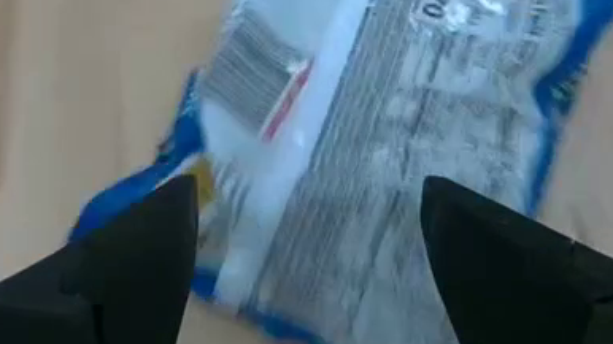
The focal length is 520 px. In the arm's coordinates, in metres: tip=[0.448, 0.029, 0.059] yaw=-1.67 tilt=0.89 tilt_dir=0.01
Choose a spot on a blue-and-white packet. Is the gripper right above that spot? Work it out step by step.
Blue-and-white packet: pixel (385, 124)
Spot straight below the gripper: (326, 268)
Offset right in the image ~ 0.020 m
Offset up in the image ~ 0.030 m
Image right, in the arm's axes = (cos(yaw), sin(yaw)) = (cos(-1.67), sin(-1.67)) = (-0.099, -0.995)
Image up, in the arm's axes = (-sin(yaw), cos(yaw)) = (0.995, -0.099)
Move = offset right * image right + offset up * image up = 0.020 * (-0.099, -0.995) + 0.030 * (0.995, -0.099) = (0.028, -0.023) m
Target = tip + move = (0.448, 0.029) + (0.028, -0.023) = (0.476, 0.006) m
Length of the move = sqrt(0.028**2 + (-0.023)**2) = 0.036 m
Lined up (within 0.02 m)? 0.036 >= 0.02, so no
